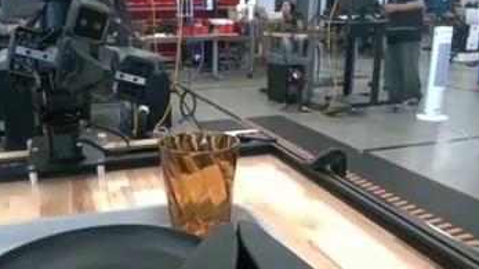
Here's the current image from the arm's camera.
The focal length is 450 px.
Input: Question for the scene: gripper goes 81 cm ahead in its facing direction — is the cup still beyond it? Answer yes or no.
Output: No.
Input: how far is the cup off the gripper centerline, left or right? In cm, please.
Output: 0.5 cm left.
